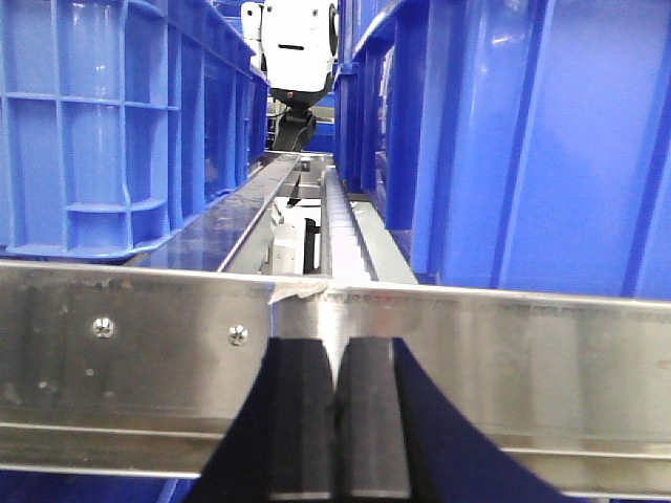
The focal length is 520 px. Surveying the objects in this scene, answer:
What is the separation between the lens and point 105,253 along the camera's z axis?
0.888 feet

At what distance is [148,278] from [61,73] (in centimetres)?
10.6

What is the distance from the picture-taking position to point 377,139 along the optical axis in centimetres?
50.6

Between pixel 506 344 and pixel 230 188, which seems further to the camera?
pixel 230 188

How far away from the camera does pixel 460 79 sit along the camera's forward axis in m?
0.237

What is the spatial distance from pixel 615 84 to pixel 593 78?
11 millimetres

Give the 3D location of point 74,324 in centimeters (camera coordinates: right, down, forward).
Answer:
(-11.6, 4.0, 23.2)

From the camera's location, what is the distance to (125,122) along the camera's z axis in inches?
10.33

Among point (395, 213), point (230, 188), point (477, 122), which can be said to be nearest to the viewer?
point (477, 122)

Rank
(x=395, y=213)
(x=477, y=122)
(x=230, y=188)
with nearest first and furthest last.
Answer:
(x=477, y=122)
(x=395, y=213)
(x=230, y=188)

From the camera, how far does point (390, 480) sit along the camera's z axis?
0.073 m

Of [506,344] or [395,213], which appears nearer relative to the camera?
[506,344]

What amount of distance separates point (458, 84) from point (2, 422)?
9.99 inches

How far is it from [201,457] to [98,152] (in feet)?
0.513

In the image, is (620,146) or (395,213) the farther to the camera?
(395,213)

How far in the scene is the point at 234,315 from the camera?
23.3 cm

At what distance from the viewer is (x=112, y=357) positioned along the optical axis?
23.0cm

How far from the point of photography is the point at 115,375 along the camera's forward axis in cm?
23.0

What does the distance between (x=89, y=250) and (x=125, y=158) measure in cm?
5.1

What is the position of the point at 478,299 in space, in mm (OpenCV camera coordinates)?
(67, 30, 242)

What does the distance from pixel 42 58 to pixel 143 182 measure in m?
0.075

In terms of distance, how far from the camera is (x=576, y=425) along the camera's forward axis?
0.778 feet

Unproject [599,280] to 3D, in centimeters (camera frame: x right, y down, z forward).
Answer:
(12.8, 2.2, 25.3)
